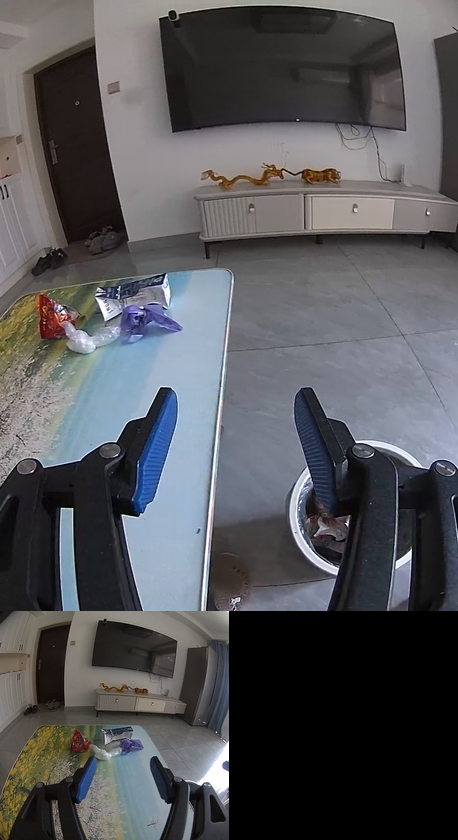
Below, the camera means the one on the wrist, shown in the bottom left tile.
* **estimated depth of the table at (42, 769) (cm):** 27.4
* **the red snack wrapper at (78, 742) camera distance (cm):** 37.0
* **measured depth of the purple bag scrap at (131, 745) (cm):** 38.8
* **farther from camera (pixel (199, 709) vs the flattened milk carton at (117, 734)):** pixel (199, 709)
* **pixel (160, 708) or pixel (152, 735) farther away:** pixel (160, 708)
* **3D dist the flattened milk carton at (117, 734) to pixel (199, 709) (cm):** 207.6
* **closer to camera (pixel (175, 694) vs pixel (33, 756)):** pixel (33, 756)
